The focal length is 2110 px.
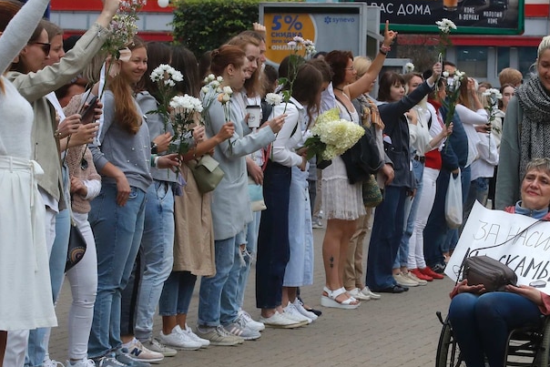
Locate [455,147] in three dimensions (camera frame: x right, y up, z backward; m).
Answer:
(1.89, 0.37, -22.09)

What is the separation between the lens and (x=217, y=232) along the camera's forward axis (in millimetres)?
14833

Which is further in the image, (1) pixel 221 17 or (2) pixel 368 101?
(1) pixel 221 17

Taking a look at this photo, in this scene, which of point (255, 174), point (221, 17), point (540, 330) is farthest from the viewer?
point (221, 17)

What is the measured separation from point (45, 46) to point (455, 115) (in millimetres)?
12223

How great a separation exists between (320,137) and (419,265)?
218 inches

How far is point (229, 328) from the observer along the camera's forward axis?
1555cm

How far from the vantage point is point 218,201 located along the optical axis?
14832 mm

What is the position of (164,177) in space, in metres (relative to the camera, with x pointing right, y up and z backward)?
(-0.71, 0.04, -13.53)

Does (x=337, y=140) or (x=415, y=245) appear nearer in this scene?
(x=337, y=140)

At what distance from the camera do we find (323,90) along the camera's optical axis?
57.4 feet

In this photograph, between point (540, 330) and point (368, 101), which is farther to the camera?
point (368, 101)

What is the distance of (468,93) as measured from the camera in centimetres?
2323

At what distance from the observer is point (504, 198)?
11645 millimetres

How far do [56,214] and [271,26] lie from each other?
1725cm

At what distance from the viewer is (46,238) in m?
10.7

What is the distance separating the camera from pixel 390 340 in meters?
15.7

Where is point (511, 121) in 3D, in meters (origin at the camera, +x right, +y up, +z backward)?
(1.31, 0.34, -11.64)

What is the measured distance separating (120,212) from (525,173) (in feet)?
8.58

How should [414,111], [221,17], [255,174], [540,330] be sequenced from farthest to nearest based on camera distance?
[221,17] > [414,111] > [255,174] > [540,330]

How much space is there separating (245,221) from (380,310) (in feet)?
11.0

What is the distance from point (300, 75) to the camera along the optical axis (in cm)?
1685

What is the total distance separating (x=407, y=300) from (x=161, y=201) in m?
6.13
